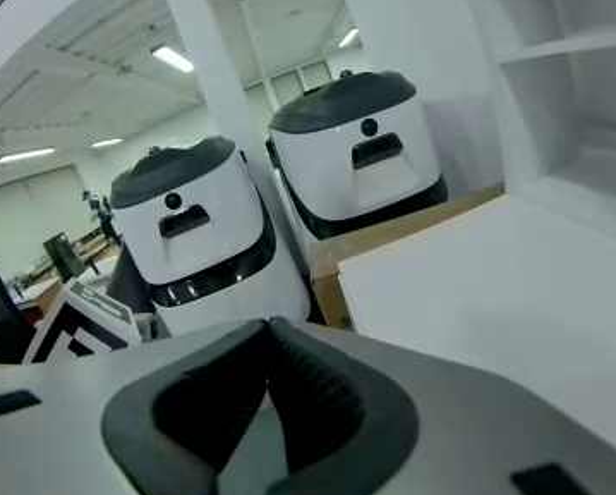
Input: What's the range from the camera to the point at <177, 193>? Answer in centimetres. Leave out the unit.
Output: 74.6
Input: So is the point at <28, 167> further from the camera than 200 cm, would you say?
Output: Yes.
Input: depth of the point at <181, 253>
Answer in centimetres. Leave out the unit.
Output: 83.7
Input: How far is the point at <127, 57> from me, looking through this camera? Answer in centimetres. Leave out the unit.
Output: 218.8
